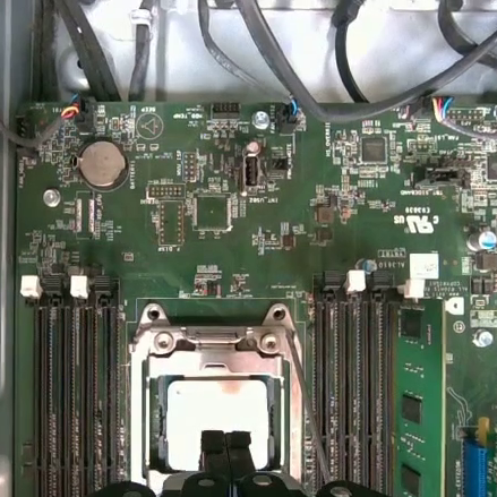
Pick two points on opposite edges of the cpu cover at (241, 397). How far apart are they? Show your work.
Actual size: about 7.7 cm
Opposite edges: (130, 397), (303, 397)
Size in pixels = 303 - 130 = 173 px
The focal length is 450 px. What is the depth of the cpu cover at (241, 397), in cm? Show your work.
Depth = focal length * actual size / size in pixels = 450 * 7.7 / 173 = 20.0 cm
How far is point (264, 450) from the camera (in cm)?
19.2
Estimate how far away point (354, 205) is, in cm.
20.3
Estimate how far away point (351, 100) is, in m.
0.21
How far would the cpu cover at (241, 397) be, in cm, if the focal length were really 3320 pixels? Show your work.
Depth = focal length * actual size / size in pixels = 3320 * 7.7 / 173 = 147.8 cm
